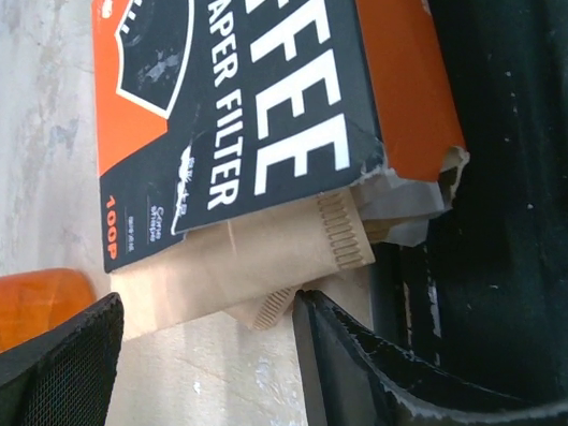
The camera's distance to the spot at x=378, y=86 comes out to 10.5 cm.
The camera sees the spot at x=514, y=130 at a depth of 13.2 cm.
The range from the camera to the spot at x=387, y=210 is 13.0 cm.
